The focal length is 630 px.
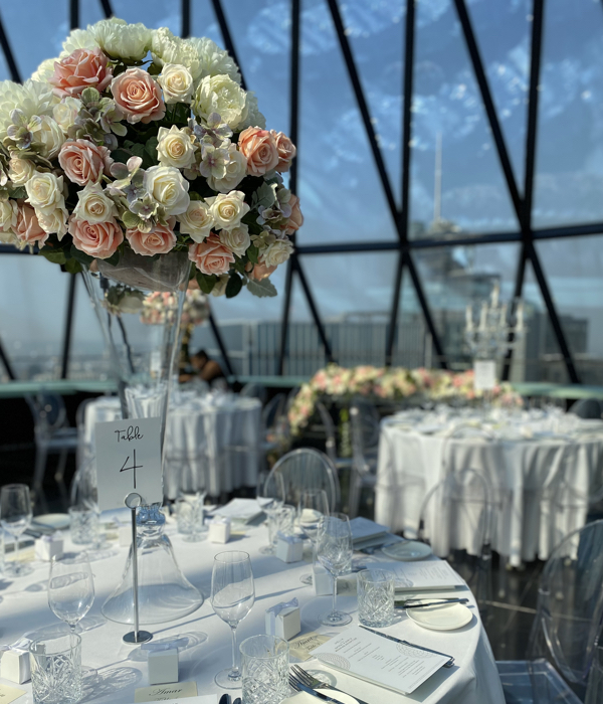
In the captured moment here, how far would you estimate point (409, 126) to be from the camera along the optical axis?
8031 millimetres

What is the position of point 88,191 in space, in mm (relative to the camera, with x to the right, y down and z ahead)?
(-439, -331, 1292)

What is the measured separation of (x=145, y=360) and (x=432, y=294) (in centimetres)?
745

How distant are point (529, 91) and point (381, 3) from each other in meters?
2.12

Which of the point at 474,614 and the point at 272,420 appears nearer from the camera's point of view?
the point at 474,614

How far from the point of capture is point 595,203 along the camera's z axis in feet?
24.5

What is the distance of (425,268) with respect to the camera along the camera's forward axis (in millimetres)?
8664

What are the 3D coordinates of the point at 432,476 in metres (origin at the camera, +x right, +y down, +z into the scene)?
(0.91, 0.86, 4.35)

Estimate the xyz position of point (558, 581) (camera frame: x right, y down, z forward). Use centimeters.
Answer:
(101, 91, 247)

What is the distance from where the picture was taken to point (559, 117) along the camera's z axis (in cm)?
735

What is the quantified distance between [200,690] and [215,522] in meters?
0.91

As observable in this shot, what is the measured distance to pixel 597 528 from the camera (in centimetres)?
209

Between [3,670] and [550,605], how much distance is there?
5.58 ft

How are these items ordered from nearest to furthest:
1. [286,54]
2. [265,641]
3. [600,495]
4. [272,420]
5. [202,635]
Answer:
[265,641] → [202,635] → [600,495] → [272,420] → [286,54]

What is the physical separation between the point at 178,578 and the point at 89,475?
1.16 m

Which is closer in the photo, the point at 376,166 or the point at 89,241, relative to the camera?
the point at 89,241

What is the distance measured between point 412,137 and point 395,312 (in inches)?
93.3

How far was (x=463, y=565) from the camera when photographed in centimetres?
246

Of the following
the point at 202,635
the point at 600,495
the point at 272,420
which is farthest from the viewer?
the point at 272,420

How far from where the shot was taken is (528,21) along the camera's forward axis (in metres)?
7.10

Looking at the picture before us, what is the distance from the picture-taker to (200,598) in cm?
160

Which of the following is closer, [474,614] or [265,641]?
[265,641]

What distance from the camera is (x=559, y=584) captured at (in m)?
2.68
